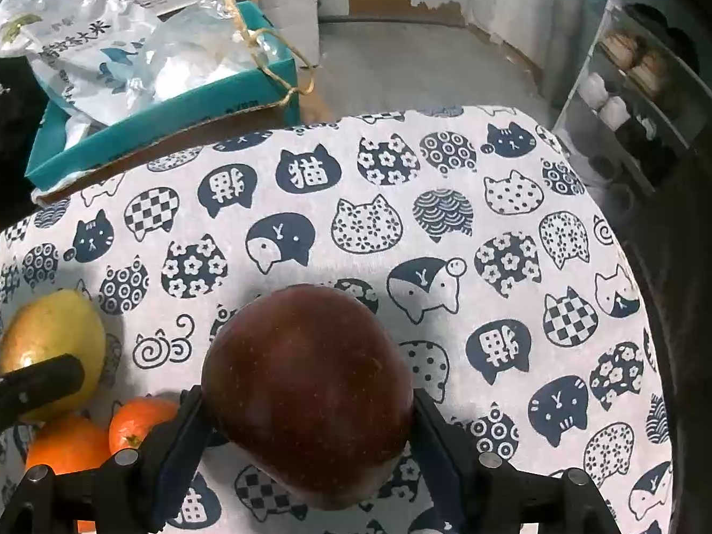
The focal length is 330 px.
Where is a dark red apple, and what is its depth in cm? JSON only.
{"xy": [306, 397], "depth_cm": 8.7}
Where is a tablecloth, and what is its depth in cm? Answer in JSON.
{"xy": [483, 230], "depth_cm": 17.7}
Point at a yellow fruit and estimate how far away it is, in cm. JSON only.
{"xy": [54, 337], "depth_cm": 12.6}
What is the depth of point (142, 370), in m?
0.175
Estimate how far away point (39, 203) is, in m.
0.320
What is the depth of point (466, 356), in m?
0.161
